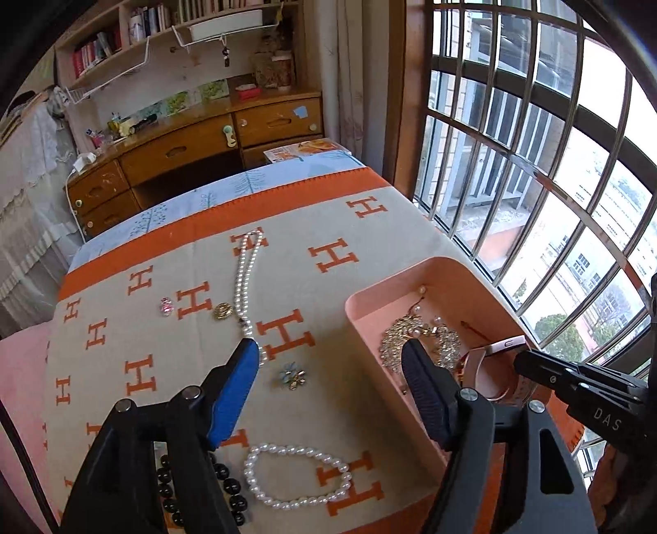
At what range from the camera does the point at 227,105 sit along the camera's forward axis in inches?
29.95

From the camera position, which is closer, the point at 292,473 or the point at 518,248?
the point at 292,473

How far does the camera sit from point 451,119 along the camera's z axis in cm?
56.0

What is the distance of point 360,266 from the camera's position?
0.285 meters

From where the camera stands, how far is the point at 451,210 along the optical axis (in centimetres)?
90.5

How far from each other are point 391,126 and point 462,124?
261 millimetres

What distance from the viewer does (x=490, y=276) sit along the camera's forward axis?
2.165 feet

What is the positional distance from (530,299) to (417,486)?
0.587 metres

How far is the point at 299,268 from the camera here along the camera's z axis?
286mm

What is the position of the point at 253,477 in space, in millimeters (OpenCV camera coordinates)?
(-59, 160, 149)

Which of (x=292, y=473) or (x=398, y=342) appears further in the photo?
(x=398, y=342)

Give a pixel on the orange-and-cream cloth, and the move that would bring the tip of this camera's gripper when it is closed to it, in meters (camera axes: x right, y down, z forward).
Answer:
[123, 329], offset (-0.258, 0.030, 0.107)

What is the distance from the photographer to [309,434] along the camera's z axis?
0.175 m

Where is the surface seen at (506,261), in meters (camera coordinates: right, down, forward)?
(0.486, -0.044, 0.557)

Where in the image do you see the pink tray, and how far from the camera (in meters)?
[386,283], 0.216 meters

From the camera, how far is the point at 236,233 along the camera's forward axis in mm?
333

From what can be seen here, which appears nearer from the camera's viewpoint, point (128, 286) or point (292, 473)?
point (292, 473)

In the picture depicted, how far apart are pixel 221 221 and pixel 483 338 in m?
0.377

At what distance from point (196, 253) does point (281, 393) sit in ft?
0.734
